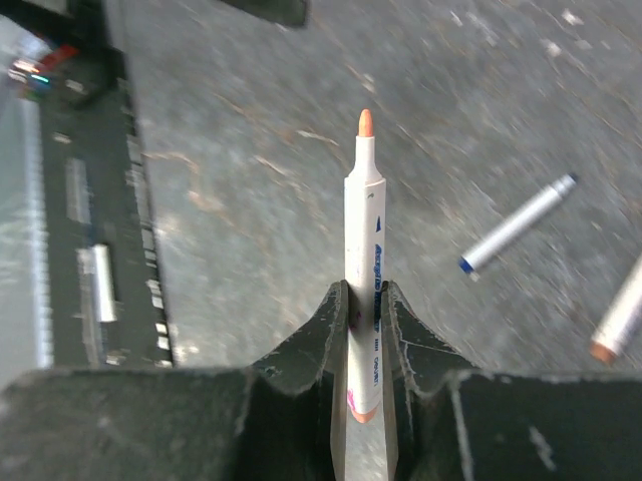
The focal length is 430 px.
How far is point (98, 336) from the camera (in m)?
0.35
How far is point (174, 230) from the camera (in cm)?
35.3
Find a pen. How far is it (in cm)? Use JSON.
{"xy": [365, 180], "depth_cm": 12.6}
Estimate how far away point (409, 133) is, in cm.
30.3
